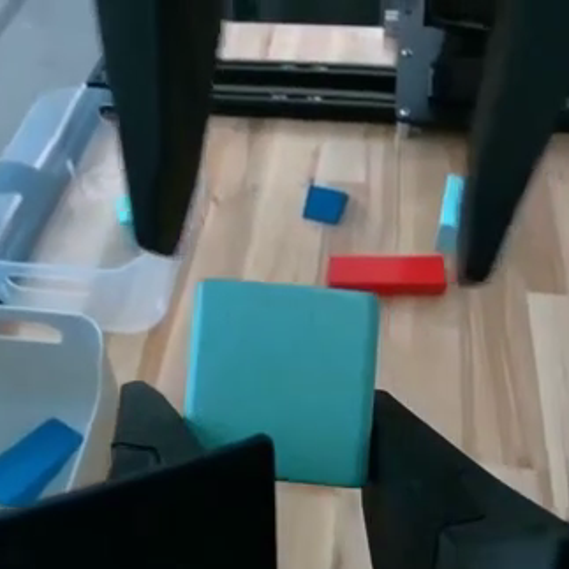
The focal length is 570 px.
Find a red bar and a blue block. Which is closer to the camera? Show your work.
Red bar: pixel (377, 273), depth ≈ 43.4 cm
Blue block: pixel (282, 335), depth ≈ 9.2 cm
Depths: 9.2 < 43.4
Closer: blue block
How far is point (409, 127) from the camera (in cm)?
55.0
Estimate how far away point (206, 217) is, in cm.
49.8
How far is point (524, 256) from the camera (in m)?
0.457
